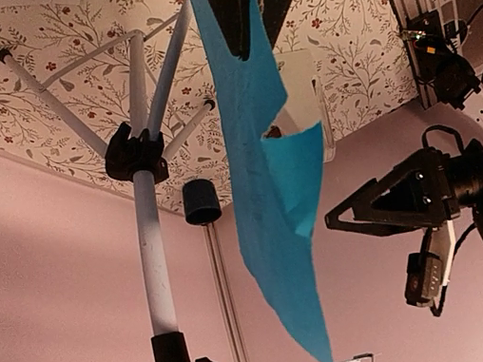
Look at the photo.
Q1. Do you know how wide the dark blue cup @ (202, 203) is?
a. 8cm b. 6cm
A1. a. 8cm

